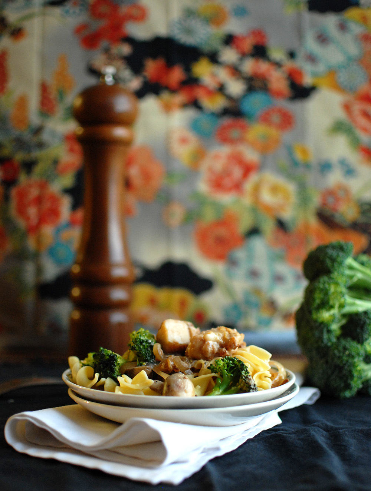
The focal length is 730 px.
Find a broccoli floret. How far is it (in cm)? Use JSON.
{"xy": [231, 376], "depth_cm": 59.4}
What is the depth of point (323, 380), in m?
0.770
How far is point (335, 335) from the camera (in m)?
0.785
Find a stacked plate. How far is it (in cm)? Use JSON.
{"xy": [181, 405], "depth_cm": 56.4}
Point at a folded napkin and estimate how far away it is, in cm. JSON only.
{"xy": [134, 441], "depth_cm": 55.7}
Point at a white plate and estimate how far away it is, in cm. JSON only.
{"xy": [178, 400], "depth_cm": 56.0}
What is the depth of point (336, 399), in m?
0.775
